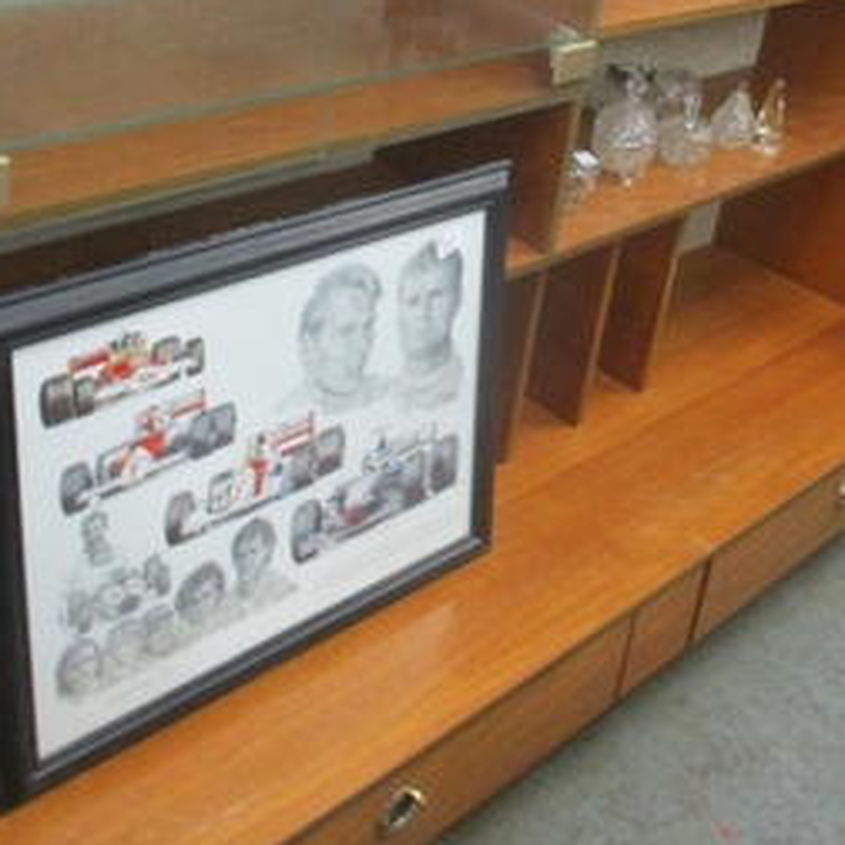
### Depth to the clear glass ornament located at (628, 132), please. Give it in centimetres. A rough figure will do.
About 250 centimetres.

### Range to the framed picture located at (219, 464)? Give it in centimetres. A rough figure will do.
About 198 centimetres.

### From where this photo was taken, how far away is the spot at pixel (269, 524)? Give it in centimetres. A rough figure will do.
About 204 centimetres.

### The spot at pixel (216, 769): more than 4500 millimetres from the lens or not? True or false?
False.

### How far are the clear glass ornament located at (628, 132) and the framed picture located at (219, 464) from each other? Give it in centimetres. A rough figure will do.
About 80 centimetres.

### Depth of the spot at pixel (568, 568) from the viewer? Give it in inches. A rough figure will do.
About 89 inches.

